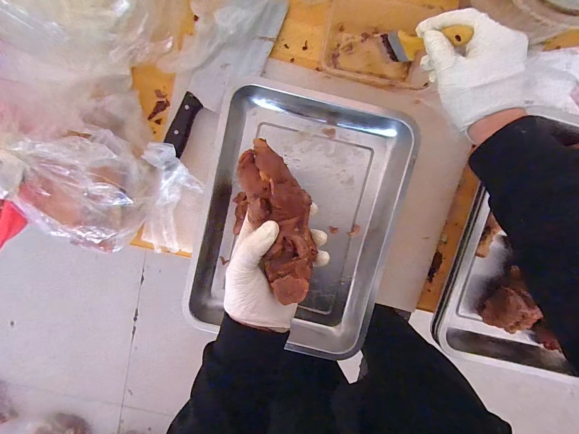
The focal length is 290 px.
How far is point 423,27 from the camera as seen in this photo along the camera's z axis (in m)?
0.334

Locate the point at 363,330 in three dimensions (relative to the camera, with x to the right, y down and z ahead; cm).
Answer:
(11.6, 17.7, 44.9)

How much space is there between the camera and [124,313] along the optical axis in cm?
127.3

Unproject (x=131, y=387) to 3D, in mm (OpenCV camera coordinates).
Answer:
(-709, 770, 1294)

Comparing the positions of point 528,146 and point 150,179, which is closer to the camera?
point 528,146

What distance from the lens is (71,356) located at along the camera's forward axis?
4.247ft

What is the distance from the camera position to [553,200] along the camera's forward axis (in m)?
0.271

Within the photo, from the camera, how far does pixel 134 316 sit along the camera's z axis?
49.52 inches

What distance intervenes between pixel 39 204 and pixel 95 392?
1.342 meters

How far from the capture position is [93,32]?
1.228 feet

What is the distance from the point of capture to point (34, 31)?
0.338 metres

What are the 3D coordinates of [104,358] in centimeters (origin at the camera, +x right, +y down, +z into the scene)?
(-83.8, 64.3, 129.9)

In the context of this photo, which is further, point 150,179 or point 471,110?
point 150,179

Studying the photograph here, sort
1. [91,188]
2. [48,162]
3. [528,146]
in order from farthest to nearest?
1. [91,188]
2. [48,162]
3. [528,146]

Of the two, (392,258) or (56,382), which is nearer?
(392,258)

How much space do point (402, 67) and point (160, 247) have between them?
0.499m

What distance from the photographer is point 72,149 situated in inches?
14.63

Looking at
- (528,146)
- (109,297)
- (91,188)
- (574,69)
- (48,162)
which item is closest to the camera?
(528,146)

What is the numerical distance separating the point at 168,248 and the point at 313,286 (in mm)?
257

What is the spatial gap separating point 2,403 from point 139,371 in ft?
1.938

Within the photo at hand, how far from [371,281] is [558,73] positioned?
0.417 metres

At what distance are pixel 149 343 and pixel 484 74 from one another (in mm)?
1501

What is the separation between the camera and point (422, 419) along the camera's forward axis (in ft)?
1.399
